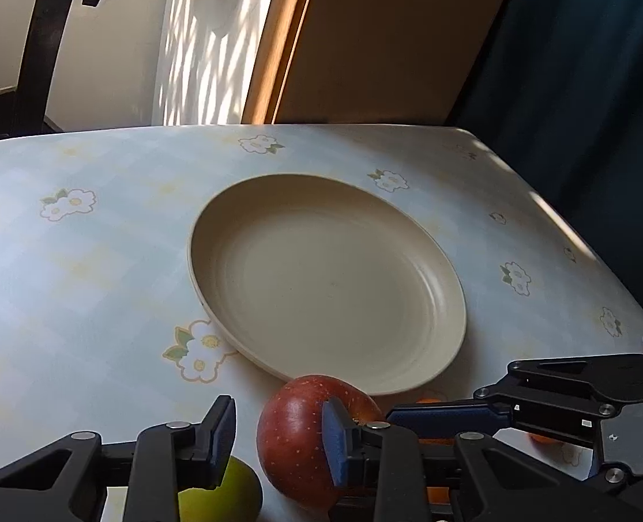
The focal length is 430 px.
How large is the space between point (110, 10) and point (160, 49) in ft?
0.54

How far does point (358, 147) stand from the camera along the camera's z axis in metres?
0.48

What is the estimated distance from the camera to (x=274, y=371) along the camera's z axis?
21.6 centimetres

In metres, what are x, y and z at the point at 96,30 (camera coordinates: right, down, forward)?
(-0.485, -0.539, 0.776)

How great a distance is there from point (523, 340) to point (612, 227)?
14.10 inches

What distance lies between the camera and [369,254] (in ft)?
1.10

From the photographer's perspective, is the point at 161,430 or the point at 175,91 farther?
the point at 175,91

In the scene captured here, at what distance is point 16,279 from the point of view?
224mm

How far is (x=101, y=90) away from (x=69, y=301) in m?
0.88

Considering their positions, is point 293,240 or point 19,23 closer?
point 293,240

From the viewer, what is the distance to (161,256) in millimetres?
276

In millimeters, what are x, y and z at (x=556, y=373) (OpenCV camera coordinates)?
(114, 50, 179)

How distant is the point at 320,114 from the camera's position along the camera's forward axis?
0.54 metres

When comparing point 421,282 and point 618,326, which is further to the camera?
point 618,326

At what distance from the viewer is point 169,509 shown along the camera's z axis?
2.32 inches

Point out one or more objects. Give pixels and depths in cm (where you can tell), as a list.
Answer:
- green fruit (227, 497)
- wooden door (377, 19): 45.8 cm
- dark curtain (631, 88)

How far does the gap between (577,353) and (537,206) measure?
25.5 centimetres

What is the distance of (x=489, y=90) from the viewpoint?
2.044ft
